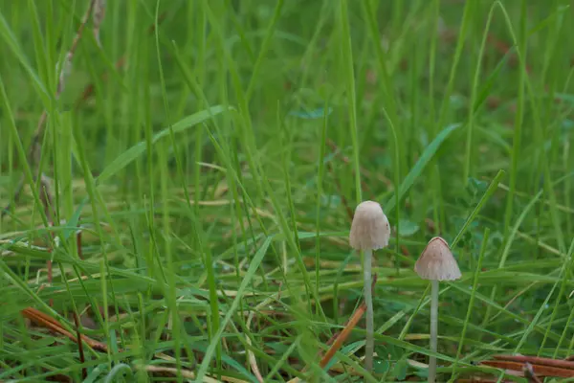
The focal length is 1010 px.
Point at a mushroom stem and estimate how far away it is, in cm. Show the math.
Pixel: (368, 311)
Endpoints: (367, 250), (369, 371)
Span in the image = sqrt((369 - 367)^2 + (371 - 250)^2) = 121 px
Actual span ≈ 5.3 cm
Distance from the camera = focal length * actual span / span in the image = 1010 * 5.3 / 121 = 44.2 cm
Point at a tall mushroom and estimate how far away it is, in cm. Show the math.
Pixel: (368, 241)
Endpoints: (368, 201), (368, 370)
Span in the image = 370 - 201 = 169 px
Actual span ≈ 7.1 cm
Distance from the camera = focal length * actual span / span in the image = 1010 * 7.1 / 169 = 42.4 cm
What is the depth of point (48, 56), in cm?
47.5
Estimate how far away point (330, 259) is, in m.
0.567
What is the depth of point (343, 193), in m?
0.605
